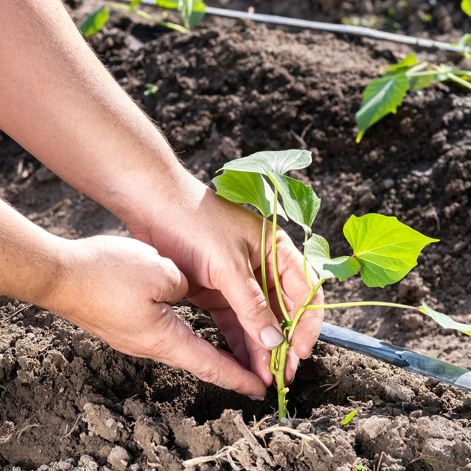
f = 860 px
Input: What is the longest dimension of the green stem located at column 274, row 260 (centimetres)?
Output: 9.5
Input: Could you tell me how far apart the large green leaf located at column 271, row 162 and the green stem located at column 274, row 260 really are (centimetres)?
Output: 7.0
